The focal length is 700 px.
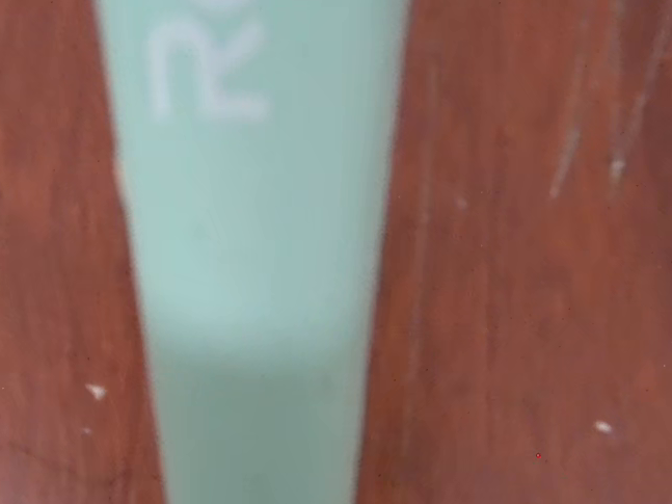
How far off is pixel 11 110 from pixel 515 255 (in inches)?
2.48

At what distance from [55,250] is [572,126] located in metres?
0.065

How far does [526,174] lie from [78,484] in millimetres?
67

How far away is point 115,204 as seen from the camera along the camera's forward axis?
82mm

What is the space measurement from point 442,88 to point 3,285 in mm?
57

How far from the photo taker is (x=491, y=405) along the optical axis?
0.094 m

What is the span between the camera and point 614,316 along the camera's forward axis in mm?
96

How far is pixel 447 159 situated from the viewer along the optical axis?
0.089 m

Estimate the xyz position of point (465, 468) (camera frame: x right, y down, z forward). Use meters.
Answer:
(0.017, 0.028, 0.094)

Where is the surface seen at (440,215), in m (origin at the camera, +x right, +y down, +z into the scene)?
(0.012, -0.004, 0.090)

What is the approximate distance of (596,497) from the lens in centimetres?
9.8

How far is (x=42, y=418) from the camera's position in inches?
3.26

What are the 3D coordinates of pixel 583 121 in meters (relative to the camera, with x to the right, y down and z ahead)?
(0.030, -0.014, 0.092)

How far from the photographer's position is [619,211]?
9.4 centimetres

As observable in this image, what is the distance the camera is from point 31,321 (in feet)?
0.268

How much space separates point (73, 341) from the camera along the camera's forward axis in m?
0.083
